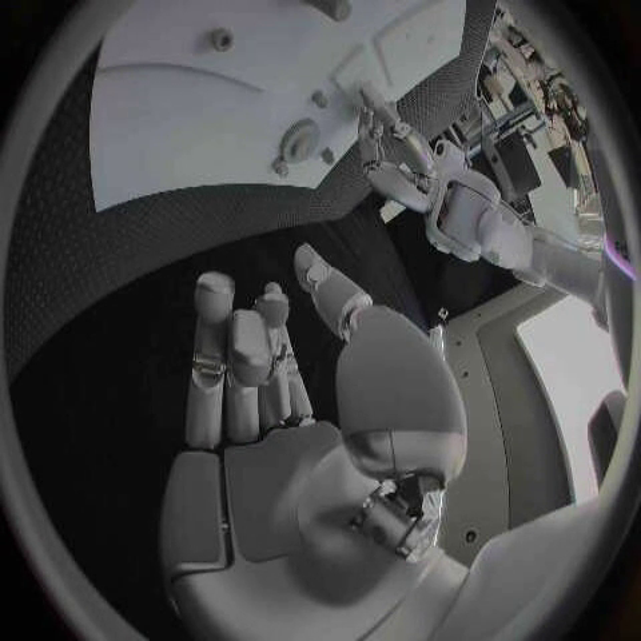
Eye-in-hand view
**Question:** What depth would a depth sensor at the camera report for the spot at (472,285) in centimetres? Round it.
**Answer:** 264 cm.

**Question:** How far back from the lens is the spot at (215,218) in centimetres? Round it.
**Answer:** 24 cm.

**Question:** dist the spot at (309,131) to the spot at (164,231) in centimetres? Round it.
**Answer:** 22 cm.

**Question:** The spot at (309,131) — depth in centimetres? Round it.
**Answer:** 19 cm.

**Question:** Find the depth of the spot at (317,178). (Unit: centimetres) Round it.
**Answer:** 34 cm.

